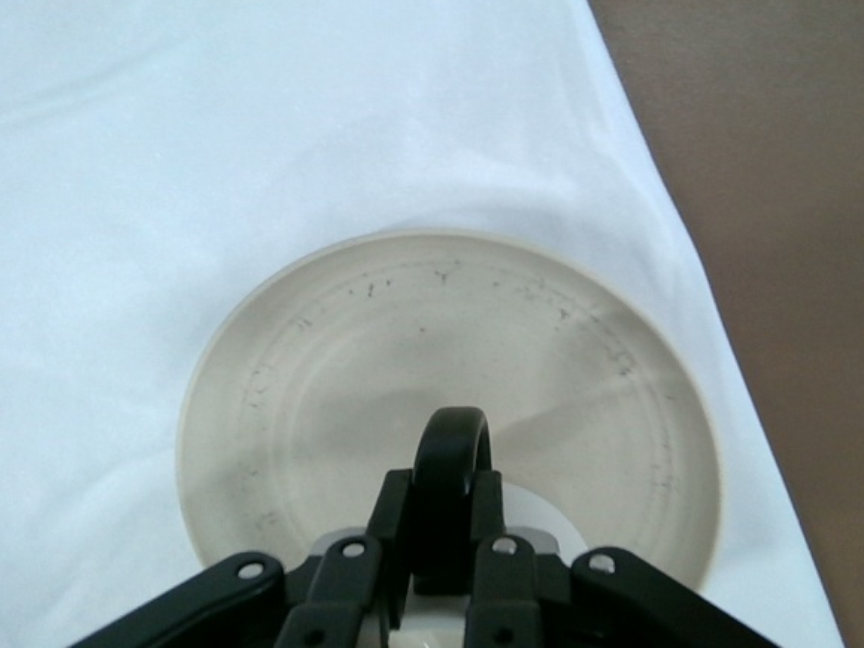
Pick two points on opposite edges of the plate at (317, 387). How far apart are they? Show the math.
Physical size ≈ 23.1 cm
Edges: (188, 391), (705, 414)
Size in pixels = √((705 - 188)² + (414 - 391)²) = 518 px
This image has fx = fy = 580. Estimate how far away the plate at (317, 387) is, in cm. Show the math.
Depth = focal length × physical size / size in pixels = 580 × 23.1 / 518 = 25.9 cm
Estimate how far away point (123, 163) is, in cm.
24.9
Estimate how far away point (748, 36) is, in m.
0.22
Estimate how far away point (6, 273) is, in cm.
26.5
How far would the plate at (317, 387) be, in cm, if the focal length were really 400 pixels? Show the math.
Depth = focal length × physical size / size in pixels = 400 × 23.1 / 518 = 17.8 cm
